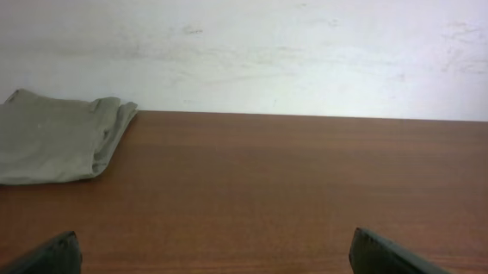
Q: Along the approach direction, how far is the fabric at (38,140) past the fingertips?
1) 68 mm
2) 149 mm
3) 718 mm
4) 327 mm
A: 4
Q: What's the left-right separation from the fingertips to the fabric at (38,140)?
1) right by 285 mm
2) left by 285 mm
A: 2
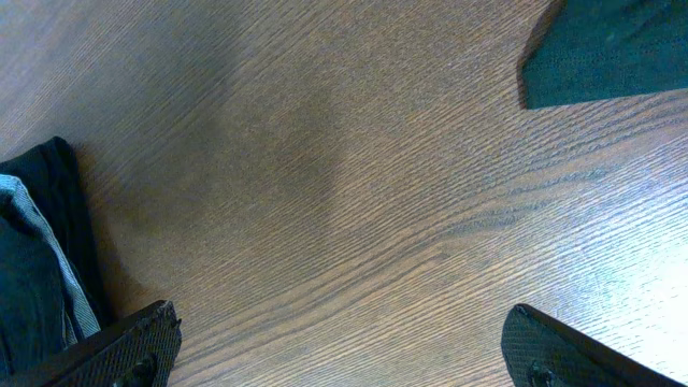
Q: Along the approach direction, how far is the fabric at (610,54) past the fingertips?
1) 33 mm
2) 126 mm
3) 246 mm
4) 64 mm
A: 2
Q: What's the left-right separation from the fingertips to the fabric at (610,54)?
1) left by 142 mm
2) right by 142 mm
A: 2
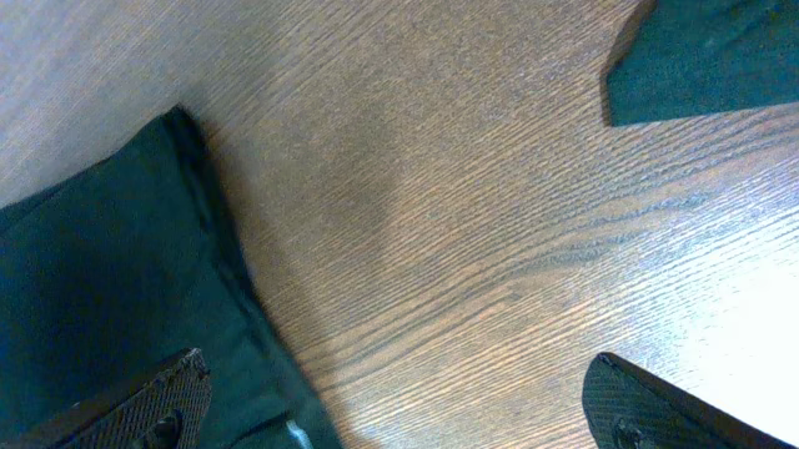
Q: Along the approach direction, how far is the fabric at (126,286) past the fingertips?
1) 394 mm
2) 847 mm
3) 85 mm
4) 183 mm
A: 4
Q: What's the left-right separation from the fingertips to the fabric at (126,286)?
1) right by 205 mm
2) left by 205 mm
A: 2
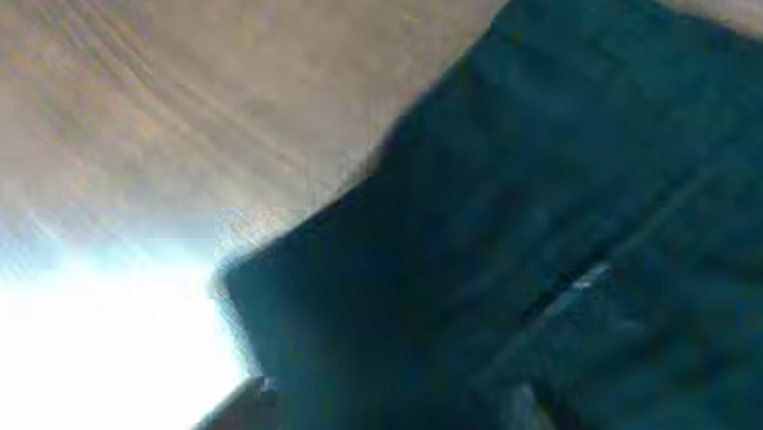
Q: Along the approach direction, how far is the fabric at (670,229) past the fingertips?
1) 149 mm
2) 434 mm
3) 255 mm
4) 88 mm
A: 1
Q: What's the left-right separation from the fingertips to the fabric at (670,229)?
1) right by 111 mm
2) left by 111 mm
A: 1
